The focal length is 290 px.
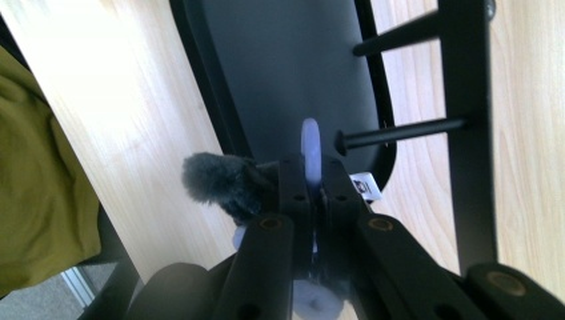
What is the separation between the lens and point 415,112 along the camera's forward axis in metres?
0.276

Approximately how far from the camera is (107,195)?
322 mm

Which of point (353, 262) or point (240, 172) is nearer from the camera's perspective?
point (353, 262)

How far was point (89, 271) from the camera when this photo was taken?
1311 millimetres

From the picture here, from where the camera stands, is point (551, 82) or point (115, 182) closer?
point (551, 82)

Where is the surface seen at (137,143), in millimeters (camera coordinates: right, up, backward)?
(-150, 17, -300)

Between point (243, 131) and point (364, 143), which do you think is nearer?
point (364, 143)

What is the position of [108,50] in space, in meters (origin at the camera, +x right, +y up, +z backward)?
(-0.165, 0.104, -0.273)

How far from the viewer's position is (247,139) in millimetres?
290

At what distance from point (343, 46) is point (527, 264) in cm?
31.5

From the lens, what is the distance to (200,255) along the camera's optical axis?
1.115ft

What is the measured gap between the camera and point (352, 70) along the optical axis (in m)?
0.263

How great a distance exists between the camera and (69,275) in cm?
132.7

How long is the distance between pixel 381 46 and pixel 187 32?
0.173 meters

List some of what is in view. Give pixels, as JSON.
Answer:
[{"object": "pale lilac ring", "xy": [311, 151]}, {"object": "little white label", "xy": [365, 186]}]

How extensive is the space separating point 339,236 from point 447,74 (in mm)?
67

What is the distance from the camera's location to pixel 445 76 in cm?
9.9

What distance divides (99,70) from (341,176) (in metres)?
0.285
